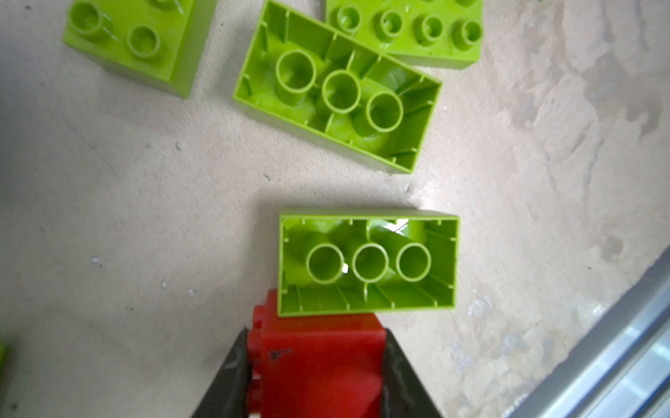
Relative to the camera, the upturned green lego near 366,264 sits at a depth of 10.1 centimeters.
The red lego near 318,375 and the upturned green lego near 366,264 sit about 3.7 centimeters from each other.
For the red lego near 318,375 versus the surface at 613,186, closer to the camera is the red lego near 318,375.
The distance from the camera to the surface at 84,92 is 8.6 centimeters.
